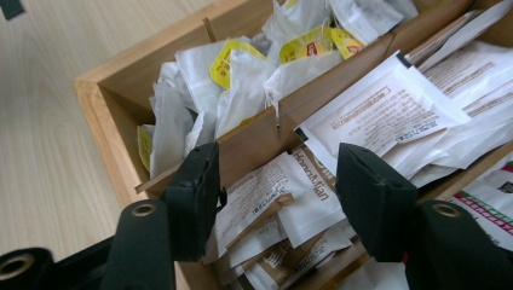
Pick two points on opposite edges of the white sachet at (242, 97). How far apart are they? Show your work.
True size ≈ 2.4 cm
Edges: (223, 92), (263, 103)
Apparent size = √((263 - 223)² + (103 - 92)²) = 41 px
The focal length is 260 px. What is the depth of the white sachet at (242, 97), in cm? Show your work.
Distance from the camera = focal length × true size / apparent size = 260 × 2.4 / 41 = 15.2 cm
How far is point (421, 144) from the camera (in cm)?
12.0
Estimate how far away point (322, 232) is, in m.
0.126
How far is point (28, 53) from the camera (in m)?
0.263
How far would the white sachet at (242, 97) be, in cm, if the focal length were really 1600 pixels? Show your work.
Distance from the camera = focal length × true size / apparent size = 1600 × 2.4 / 41 = 93.7 cm
